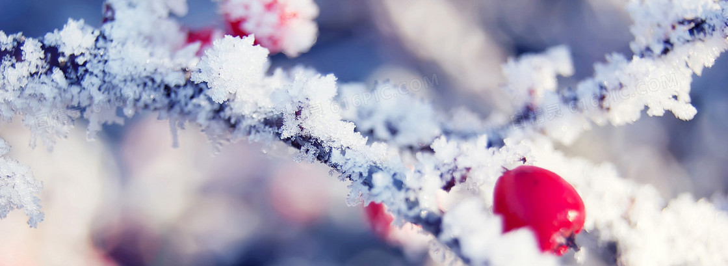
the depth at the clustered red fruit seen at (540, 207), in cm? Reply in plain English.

Approximately 4.6 cm.

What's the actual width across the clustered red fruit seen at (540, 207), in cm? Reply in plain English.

The clustered red fruit seen at (540, 207): about 0.8 cm.

